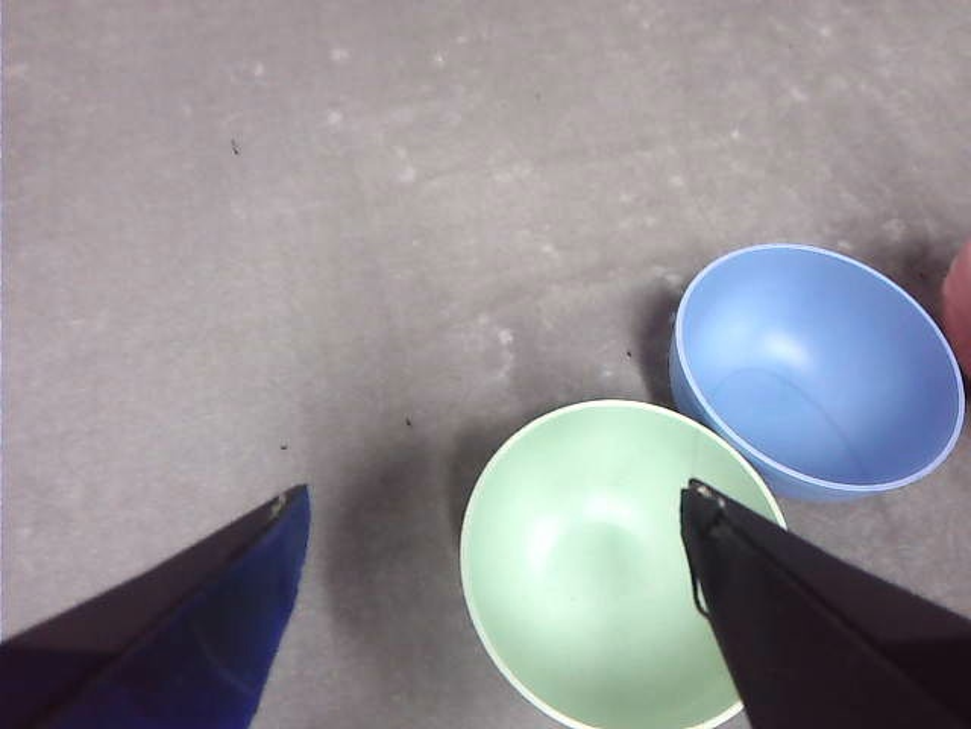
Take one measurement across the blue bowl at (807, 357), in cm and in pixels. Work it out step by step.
Real span ≈ 14.7 cm
Edge pixels: (701, 273), (932, 470)
Span in the image = √((932 − 701)² + (470 − 273)²) = 304 px
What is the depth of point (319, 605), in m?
0.368
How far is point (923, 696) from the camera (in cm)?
7.0
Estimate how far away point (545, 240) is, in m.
0.486
